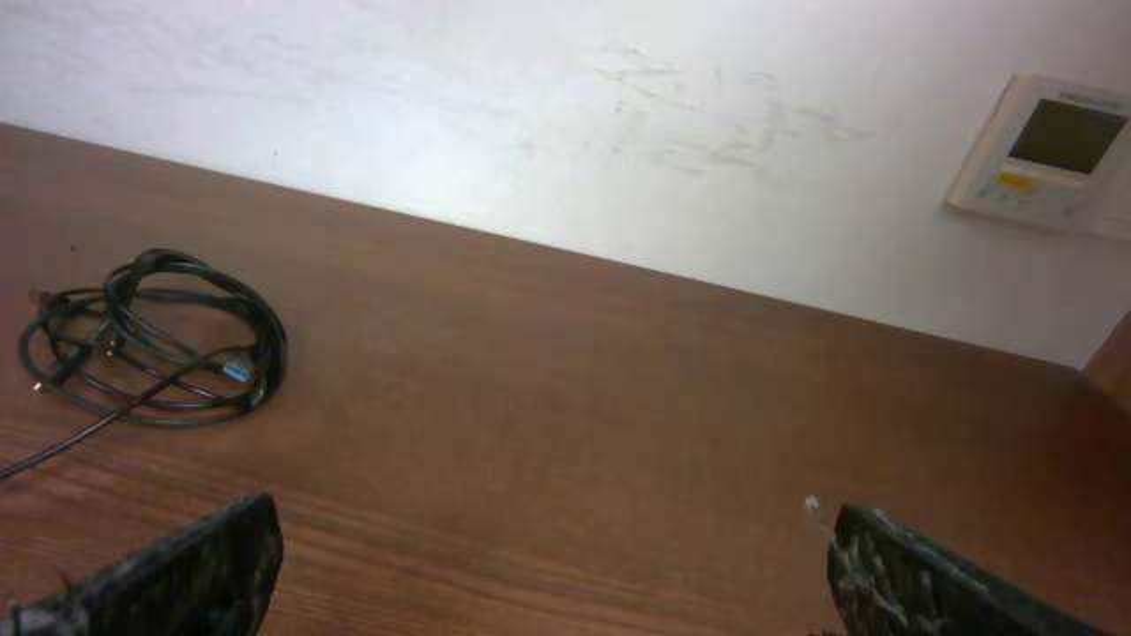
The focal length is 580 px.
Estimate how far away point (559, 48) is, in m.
0.540
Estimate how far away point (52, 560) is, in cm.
23.6
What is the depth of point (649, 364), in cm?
46.3
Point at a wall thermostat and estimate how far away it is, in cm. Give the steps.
Location: (1050, 156)
Opposite edges: (1029, 222), (1061, 82)
Apparent span = √((1061 - 1029)² + (222 - 82)²) = 144 px
Real span ≈ 12.8 cm
Distance = focal length × real span / apparent span = 580 × 12.8 / 144 = 51.6 cm
